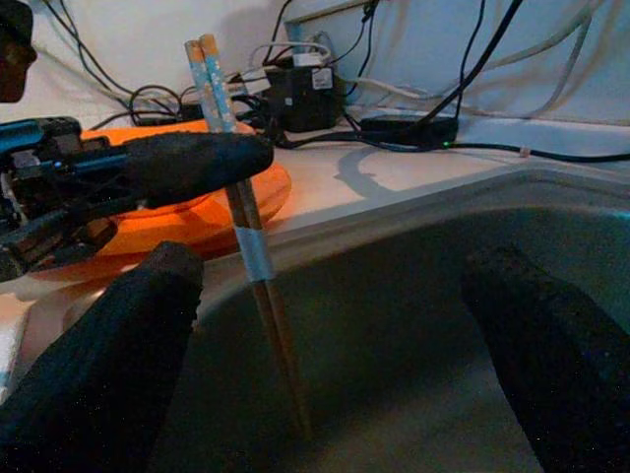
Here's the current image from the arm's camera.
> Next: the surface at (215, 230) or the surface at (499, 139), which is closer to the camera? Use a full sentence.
Of the surface at (215, 230) and the surface at (499, 139), the shallower in depth is the surface at (215, 230).
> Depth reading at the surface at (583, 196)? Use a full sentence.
The surface at (583, 196) appears at a camera distance of 306 mm.
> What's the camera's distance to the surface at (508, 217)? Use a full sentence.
The camera is separated from the surface at (508, 217) by 306 mm.
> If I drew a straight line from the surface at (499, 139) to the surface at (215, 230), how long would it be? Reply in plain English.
Straight-line distance, the surface at (499, 139) to the surface at (215, 230): 351 mm.
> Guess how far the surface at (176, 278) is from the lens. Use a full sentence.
The photo places the surface at (176, 278) at a depth of 82 mm.
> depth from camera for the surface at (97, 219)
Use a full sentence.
The range from the camera to the surface at (97, 219) is 158 mm.
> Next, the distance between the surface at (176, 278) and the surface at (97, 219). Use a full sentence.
The vector from the surface at (176, 278) to the surface at (97, 219) has a length of 97 mm.
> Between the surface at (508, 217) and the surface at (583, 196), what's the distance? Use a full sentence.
The estimated distance from the surface at (583, 196) to the surface at (508, 217) is 61 mm.
